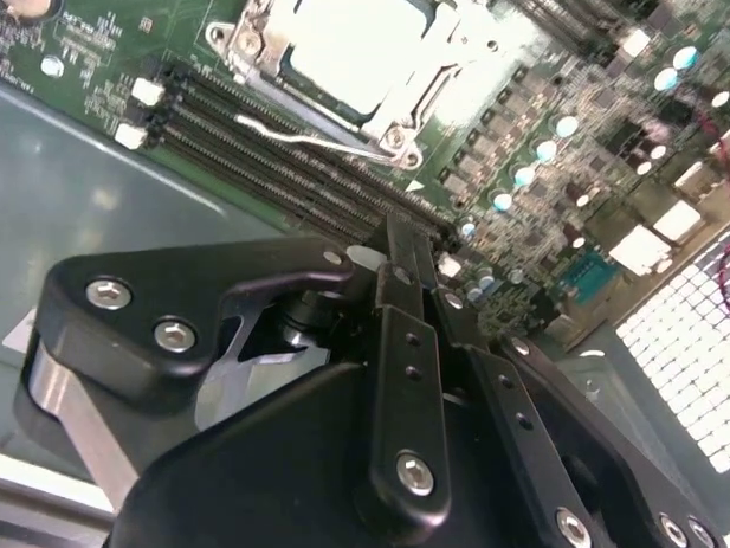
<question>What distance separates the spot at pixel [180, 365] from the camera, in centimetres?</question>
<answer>6.6 centimetres</answer>
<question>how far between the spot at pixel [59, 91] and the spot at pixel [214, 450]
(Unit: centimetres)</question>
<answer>20.1 centimetres</answer>
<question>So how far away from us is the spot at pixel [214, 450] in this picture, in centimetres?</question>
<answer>6.1 centimetres</answer>
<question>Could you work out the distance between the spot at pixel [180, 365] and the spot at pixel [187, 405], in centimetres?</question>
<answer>0.9 centimetres</answer>
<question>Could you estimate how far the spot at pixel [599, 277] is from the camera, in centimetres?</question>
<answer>23.6 centimetres</answer>
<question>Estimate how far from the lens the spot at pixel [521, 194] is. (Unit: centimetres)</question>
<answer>22.3 centimetres</answer>
